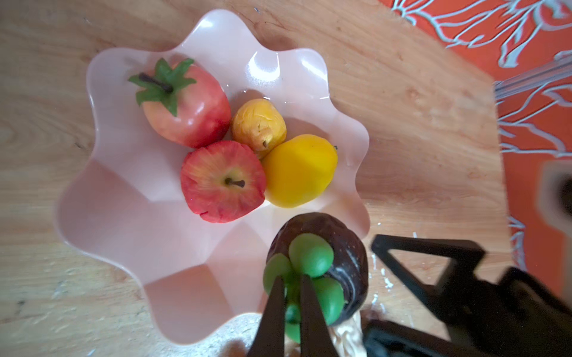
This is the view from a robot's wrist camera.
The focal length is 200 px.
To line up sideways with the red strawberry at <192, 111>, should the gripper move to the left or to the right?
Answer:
left
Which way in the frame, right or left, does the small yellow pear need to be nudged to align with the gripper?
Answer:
right
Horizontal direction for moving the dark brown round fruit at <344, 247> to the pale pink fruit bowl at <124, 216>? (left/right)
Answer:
left
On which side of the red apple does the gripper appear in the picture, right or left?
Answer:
right
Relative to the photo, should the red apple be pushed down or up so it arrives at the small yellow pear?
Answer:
up
